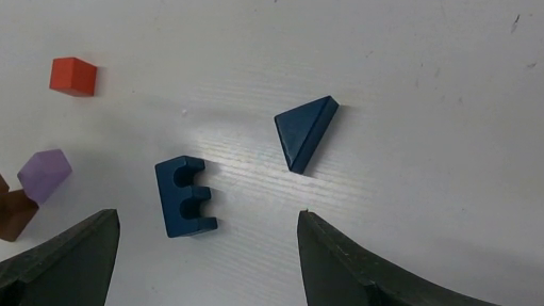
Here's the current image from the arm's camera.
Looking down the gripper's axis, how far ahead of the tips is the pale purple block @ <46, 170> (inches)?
6.7 inches
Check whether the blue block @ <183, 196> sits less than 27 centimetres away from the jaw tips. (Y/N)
Y
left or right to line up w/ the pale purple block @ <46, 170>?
left
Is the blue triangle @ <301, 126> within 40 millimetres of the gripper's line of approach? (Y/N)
N
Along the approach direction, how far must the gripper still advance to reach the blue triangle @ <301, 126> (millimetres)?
120 millimetres
